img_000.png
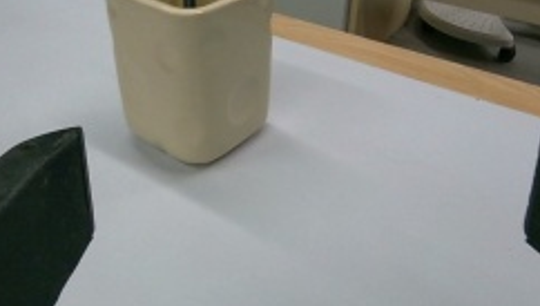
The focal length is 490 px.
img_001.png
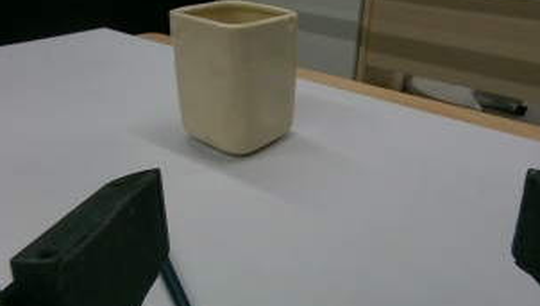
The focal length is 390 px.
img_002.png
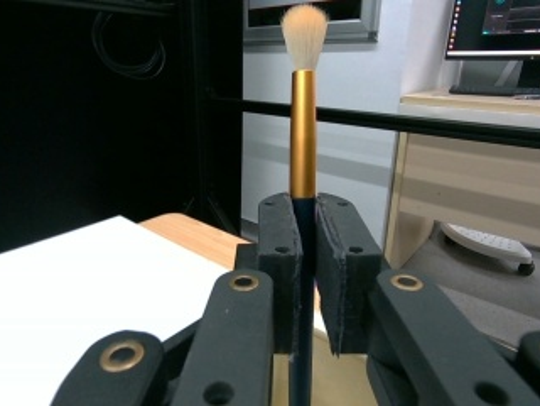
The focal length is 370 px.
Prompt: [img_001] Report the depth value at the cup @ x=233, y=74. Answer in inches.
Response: around 11.1 inches

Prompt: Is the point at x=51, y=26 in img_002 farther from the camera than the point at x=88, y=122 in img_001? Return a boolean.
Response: true

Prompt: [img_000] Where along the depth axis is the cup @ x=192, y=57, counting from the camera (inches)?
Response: around 10.0 inches

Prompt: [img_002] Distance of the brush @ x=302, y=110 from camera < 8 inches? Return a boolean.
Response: true

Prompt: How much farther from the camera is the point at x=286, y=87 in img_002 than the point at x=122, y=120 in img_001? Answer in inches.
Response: 42.7 inches

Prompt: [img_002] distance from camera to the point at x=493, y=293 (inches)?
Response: around 56.5 inches

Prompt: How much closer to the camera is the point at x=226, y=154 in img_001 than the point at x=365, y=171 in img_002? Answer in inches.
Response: 41.6 inches

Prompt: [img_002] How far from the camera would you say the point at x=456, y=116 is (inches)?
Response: around 42.7 inches

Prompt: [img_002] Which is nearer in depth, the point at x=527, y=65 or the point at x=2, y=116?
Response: the point at x=2, y=116

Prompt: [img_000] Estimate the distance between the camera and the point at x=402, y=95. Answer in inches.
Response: around 15.3 inches

